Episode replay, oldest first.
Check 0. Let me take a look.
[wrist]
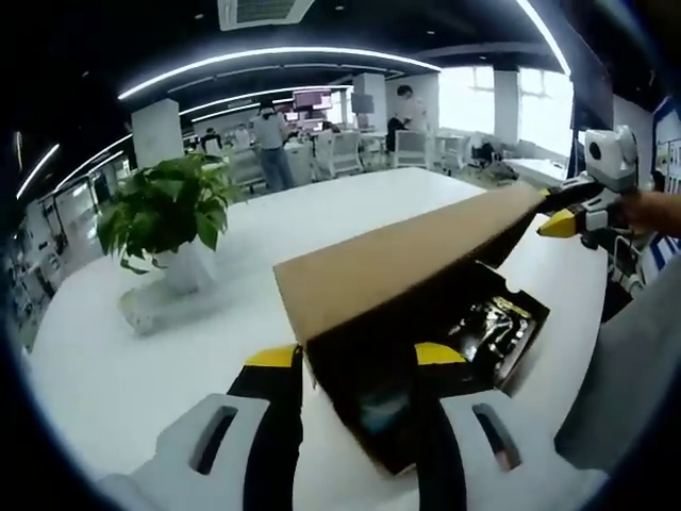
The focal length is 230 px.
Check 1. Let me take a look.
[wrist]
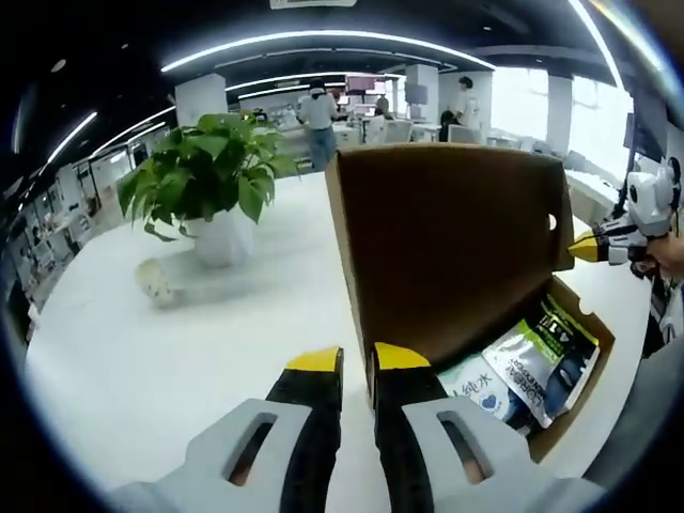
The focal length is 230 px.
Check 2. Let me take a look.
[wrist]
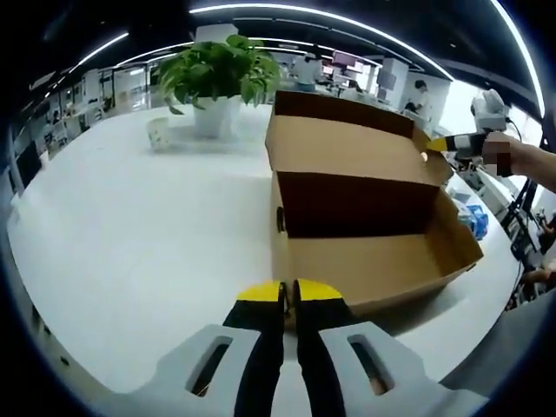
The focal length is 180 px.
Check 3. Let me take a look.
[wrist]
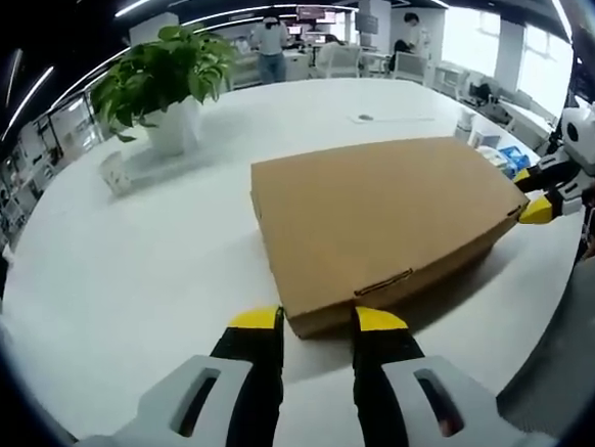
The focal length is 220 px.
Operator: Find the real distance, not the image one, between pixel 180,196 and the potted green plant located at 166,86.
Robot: 0.23 m
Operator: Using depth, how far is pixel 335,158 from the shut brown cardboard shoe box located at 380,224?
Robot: 0.09 m
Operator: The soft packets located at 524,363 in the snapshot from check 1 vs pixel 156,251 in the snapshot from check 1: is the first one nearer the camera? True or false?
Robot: true
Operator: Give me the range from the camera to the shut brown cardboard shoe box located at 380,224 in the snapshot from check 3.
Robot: 0.15 m
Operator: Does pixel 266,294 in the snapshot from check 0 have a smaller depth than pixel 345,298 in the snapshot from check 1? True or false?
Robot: false
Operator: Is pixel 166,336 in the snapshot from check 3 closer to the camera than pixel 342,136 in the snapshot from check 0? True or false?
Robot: true
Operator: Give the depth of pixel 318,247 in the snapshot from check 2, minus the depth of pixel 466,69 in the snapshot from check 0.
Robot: -3.42 m
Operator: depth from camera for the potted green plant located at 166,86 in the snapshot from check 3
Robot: 0.31 m
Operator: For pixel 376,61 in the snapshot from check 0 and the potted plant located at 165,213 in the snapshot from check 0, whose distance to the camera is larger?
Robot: pixel 376,61 in the snapshot from check 0
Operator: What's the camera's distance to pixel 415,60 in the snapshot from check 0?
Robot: 3.91 m
